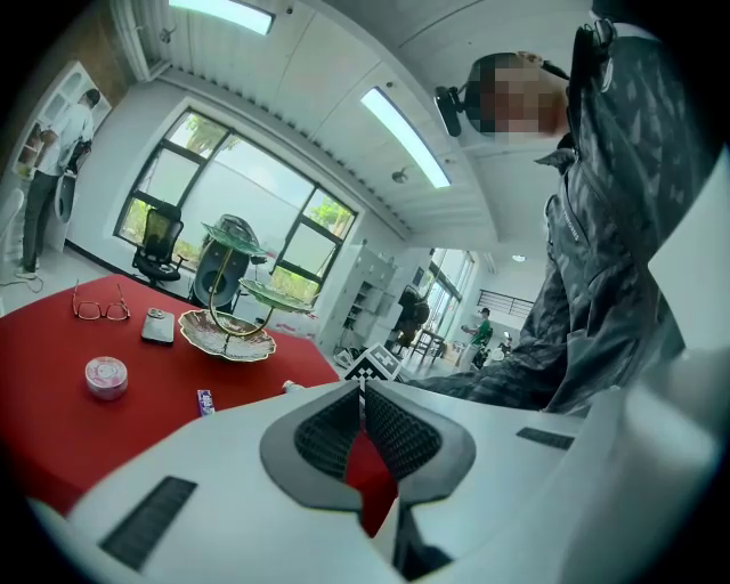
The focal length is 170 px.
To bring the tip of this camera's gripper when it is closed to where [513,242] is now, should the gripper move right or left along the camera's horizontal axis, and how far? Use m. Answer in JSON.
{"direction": "right", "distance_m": 2.238}

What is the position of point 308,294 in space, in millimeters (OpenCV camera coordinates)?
(-1028, 23, 3156)

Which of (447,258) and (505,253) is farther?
(447,258)

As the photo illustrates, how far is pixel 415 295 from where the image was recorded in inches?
145.92

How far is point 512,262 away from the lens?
4.41 m

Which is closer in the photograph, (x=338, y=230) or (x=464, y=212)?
(x=464, y=212)

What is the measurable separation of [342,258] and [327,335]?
1365mm

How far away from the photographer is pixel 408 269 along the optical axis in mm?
4085

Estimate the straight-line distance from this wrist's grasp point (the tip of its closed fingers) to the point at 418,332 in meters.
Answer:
3.94

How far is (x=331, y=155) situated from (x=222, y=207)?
186.4 cm

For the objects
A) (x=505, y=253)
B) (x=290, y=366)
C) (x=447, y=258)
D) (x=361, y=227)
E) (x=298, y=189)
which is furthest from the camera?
(x=447, y=258)

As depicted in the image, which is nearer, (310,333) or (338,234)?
(310,333)

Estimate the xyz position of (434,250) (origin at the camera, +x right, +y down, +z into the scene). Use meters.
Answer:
(1.918, -1.175, 4.396)

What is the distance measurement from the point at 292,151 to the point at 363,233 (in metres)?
1.85

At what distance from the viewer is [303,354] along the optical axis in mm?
596

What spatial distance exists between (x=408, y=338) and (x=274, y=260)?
3.06 m

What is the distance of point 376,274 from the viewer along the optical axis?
9.902 feet

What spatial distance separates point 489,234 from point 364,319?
2.56 m

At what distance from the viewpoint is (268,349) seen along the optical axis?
1.351 ft

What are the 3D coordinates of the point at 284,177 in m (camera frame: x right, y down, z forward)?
(-1.318, -1.957, 2.423)

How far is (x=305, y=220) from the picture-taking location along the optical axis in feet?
9.12

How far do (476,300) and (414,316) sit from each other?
279.6 cm

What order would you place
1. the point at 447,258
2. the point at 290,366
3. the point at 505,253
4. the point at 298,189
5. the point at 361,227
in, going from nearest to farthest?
the point at 290,366, the point at 505,253, the point at 298,189, the point at 361,227, the point at 447,258

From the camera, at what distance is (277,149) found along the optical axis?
206.1cm

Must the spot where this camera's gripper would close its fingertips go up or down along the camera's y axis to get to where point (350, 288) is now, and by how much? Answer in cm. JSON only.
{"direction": "up", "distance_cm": 14.5}

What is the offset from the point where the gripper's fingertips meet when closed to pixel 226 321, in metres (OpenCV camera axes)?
(-0.423, 0.030, 0.330)

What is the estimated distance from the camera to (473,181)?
148.8cm
